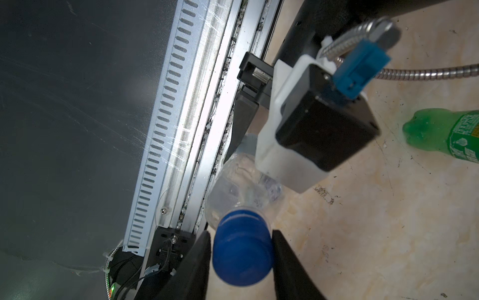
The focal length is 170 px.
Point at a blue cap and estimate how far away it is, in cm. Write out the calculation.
Position in the image: (242, 255)
Opposite edges: (212, 248), (272, 248)
Span in pixels = 272 - 212 = 60 px
True span ≈ 3.0 cm
Depth = focal length × true span / span in pixels = 170 × 3.0 / 60 = 8.5 cm
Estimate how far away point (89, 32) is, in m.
0.230
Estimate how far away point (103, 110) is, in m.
0.254
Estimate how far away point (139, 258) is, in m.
0.321
